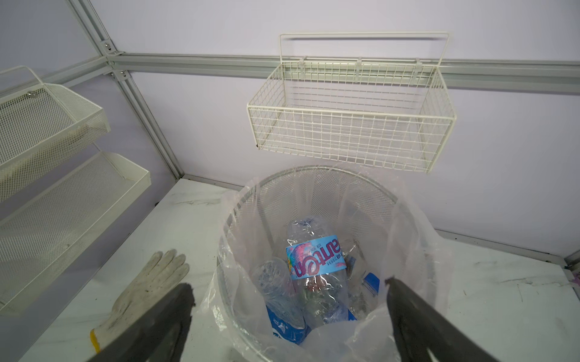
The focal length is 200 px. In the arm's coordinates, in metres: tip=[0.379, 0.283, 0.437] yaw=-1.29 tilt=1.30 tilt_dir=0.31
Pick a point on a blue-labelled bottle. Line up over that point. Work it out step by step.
Blue-labelled bottle: pixel (316, 257)
Spot straight below the gripper: (301, 353)
Error right in the picture ≈ 0.028 m
Error up in the picture ≈ 0.113 m
Picture right, in the arm's axes = (cos(yaw), sin(yaw)) = (cos(-1.29), sin(-1.29)) = (0.277, -0.961)
Picture up, in the arm's axes = (-sin(yaw), cos(yaw)) = (0.961, 0.277)
Move = error right × picture right + error up × picture up = 0.028 × (0.277, -0.961) + 0.113 × (0.961, 0.277) = (0.116, 0.004) m
Goal = tip + move = (0.379, 0.283) + (0.116, 0.004) = (0.495, 0.287) m
Length of the move = √(0.116² + 0.004²) = 0.116 m
Lined up to begin with (within 0.02 m)? 0.116 ≥ 0.02, so no
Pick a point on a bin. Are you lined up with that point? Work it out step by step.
Bin: pixel (314, 194)
Spot straight below the gripper: (301, 353)
Error right in the picture ≈ 0.036 m
Error up in the picture ≈ 0.223 m
Picture right, in the arm's axes = (cos(yaw), sin(yaw)) = (cos(-1.29), sin(-1.29)) = (0.277, -0.961)
Picture up, in the arm's axes = (-sin(yaw), cos(yaw)) = (0.961, 0.277)
Move = error right × picture right + error up × picture up = 0.036 × (0.277, -0.961) + 0.223 × (0.961, 0.277) = (0.224, 0.027) m
Goal = tip + move = (0.379, 0.283) + (0.224, 0.027) = (0.603, 0.310) m
Length of the move = √(0.224² + 0.027²) = 0.226 m
Lined up (within 0.02 m)? 0.226 ≥ 0.02, so no
